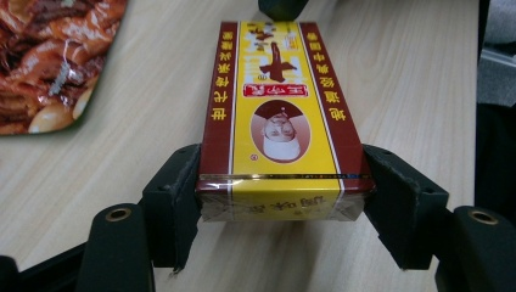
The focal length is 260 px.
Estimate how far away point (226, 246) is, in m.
0.121
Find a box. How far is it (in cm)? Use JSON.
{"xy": [284, 168], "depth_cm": 7.7}
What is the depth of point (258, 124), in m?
0.088
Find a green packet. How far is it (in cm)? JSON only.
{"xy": [57, 33], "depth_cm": 16.5}
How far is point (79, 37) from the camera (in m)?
0.168
